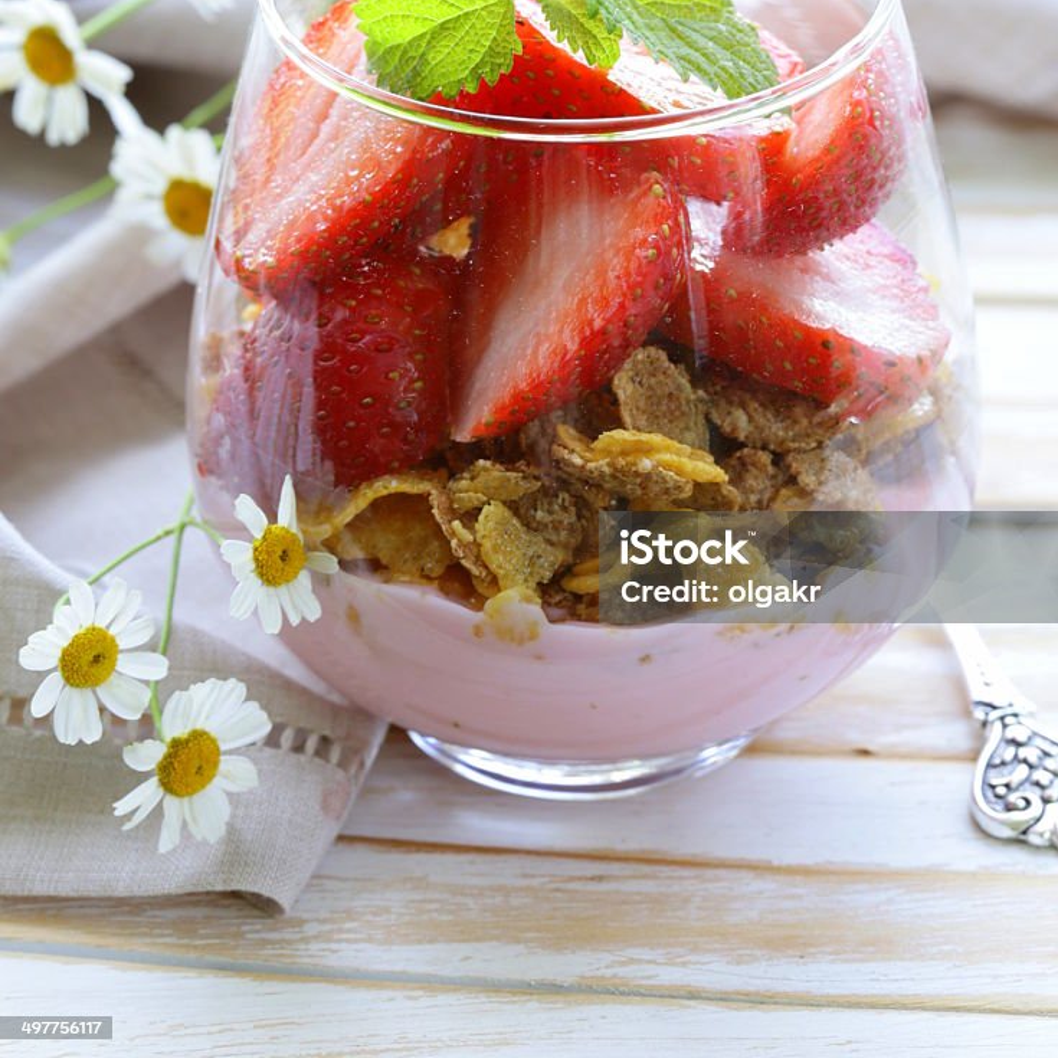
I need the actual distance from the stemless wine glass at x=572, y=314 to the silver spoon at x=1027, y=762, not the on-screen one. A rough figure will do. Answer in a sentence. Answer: The direct distance between the stemless wine glass at x=572, y=314 and the silver spoon at x=1027, y=762 works out to 4 inches.
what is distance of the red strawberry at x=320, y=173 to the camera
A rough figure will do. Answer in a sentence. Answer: The camera sees the red strawberry at x=320, y=173 at a depth of 12 inches.
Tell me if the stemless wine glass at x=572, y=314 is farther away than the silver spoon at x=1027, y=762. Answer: No.
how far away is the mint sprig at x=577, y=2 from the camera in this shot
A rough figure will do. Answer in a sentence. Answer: The distance from the camera to the mint sprig at x=577, y=2 is 12 inches.
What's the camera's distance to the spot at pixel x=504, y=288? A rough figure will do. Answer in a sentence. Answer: The distance between the lens and the spot at pixel x=504, y=288 is 12 inches.
